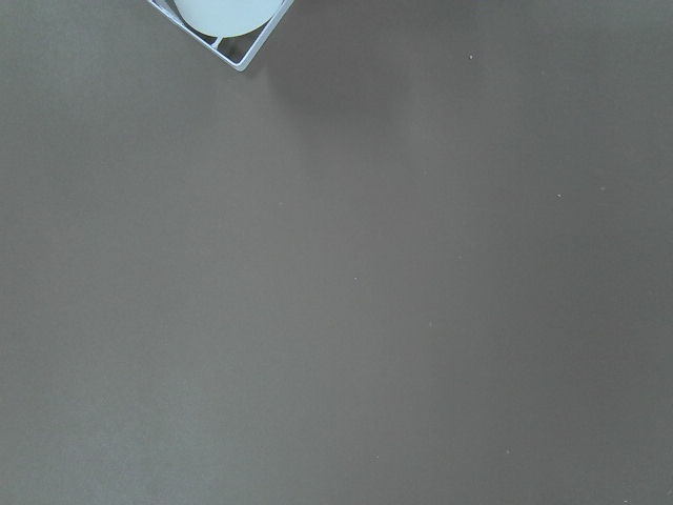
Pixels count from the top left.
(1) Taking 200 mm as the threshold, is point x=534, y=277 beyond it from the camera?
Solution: Yes.
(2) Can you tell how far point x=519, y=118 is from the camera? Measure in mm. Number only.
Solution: 398
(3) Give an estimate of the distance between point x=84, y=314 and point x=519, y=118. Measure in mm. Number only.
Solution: 396
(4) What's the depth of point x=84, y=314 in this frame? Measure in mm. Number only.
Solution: 413
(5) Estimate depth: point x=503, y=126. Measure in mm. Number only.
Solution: 399
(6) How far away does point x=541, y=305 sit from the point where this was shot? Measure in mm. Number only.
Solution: 408
